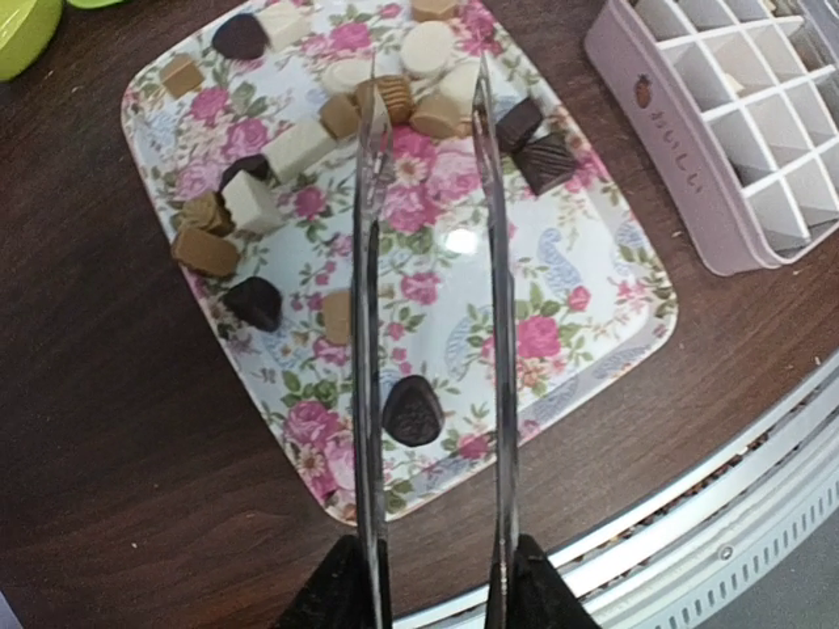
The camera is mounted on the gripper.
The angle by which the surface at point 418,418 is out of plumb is 86°.
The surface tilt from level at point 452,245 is 1°.
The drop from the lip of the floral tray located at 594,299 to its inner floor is 12 mm.
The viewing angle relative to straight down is 2°.
